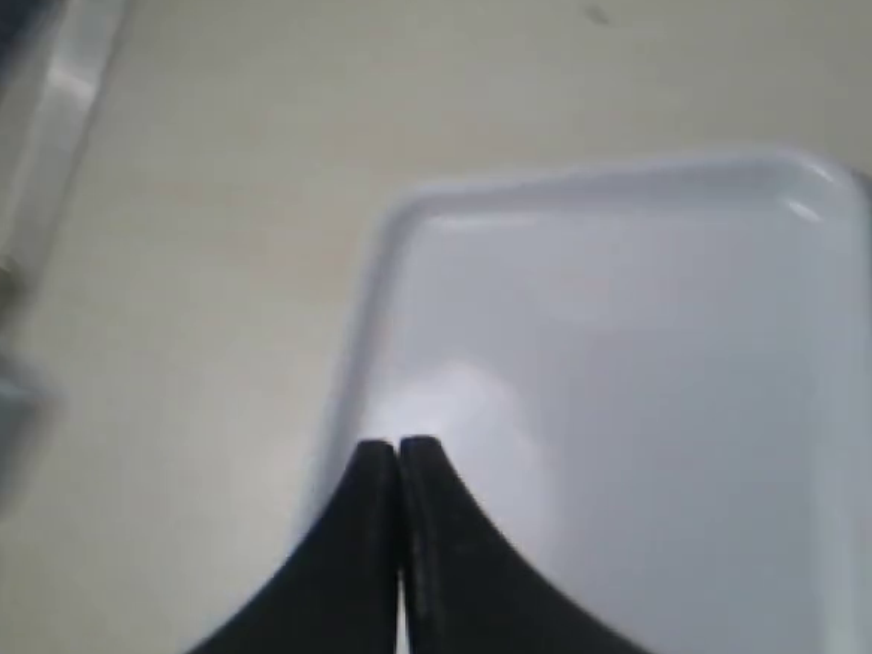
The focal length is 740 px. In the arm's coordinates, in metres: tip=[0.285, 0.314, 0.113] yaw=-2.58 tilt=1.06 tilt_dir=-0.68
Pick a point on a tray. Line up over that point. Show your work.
Tray: pixel (633, 355)
Going straight down, the gripper lands at: (625, 652)
Gap right in the image ~ 0.020 m
Gap up in the image ~ 0.095 m
Image right, in the arm's axes = (cos(yaw), sin(yaw)) = (cos(-2.58), sin(-2.58)) = (-0.846, -0.533)
Image up, in the arm's axes = (-sin(yaw), cos(yaw)) = (0.533, -0.846)
Move = gap right * image right + gap up * image up = 0.020 * (-0.846, -0.533) + 0.095 * (0.533, -0.846) = (0.034, -0.091) m
Goal = tip + move = (0.285, 0.314) + (0.034, -0.091) = (0.319, 0.223) m
Distance to move = sqrt(0.034**2 + (-0.091)**2) = 0.097 m
Lined up already (within 0.02 m)? 0.097 >= 0.02, so no
